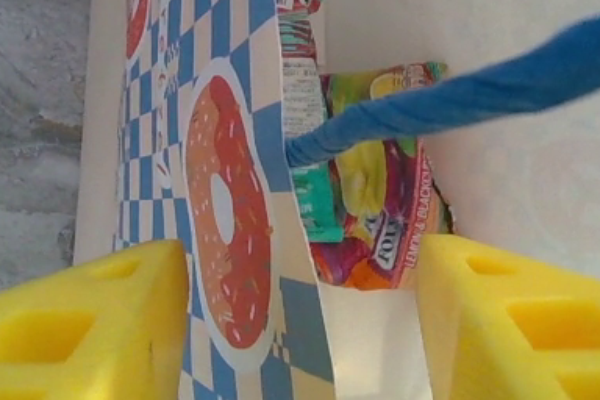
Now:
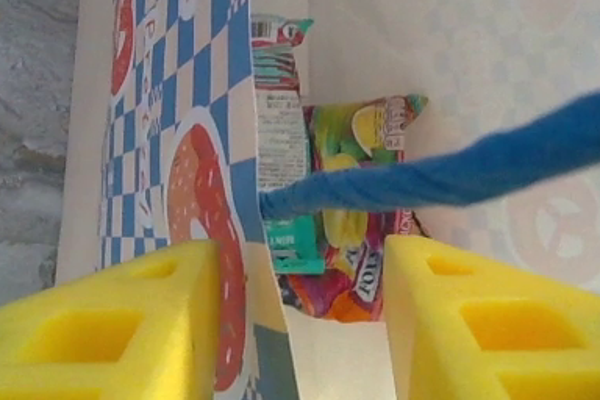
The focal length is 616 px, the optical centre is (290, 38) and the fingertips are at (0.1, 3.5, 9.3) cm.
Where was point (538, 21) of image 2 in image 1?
out of view
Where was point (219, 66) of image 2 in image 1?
[239, 13]
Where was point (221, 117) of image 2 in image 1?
[242, 65]
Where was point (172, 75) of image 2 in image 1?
[189, 30]
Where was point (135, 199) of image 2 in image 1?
[152, 160]
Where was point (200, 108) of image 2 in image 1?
[219, 59]
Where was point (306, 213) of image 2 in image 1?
[334, 161]
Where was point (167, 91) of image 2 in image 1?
[184, 46]
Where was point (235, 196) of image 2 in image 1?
[258, 145]
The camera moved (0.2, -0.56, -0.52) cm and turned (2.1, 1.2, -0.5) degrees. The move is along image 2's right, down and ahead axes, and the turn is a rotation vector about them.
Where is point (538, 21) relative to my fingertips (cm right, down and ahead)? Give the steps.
Match in image 1: out of view, so can't triangulate
Estimated depth ~ 28.1 cm
Right of the camera = (x - centre x) * depth / focal length = (538 - 290) * 28.1 / 616 = 11.3 cm
Down from the camera = (y - centre y) * depth / focal length = (21 - 38) * 28.1 / 616 = -0.8 cm
Offset = (right, down, depth) - fingertips = (11.3, -0.8, 28.1) - (0.1, 3.5, 9.3) = (11.2, -4.3, 18.8) cm
Would the fingertips close on that exact spot? no
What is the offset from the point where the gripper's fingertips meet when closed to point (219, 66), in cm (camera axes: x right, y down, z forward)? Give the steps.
Match in image 1: (239, 13)
Lens distortion: small
Without the rotation = (239, 13) rotated by (-2.1, -1.2, 0.5) degrees = (226, 35)
Shift in y = 35 - 66 = -31 px
Pixels from centre = 35 - 38 = -3 px
Depth = (focal length * move down - pixels from centre * move ahead) / shift = (616 * (-0.56) - (-3) * (-0.52)) / (-31) = (-344.96 - 1.56) / (-31) = -346.52 / (-31) = 11.2 cm
Right of the camera = (x - centre x) * depth / focal length = (219 - 290) * 11.2 / 616 = -1.3 cm
Down from the camera = (y - centre y) * depth / focal length = (66 - 38) * 11.2 / 616 = 0.5 cm
Offset = (right, down, depth) - fingertips = (-1.3, 0.5, 11.2) - (0.1, 3.5, 9.3) = (-1.4, -3.0, 1.9) cm
Would the fingertips close on that exact spot? no
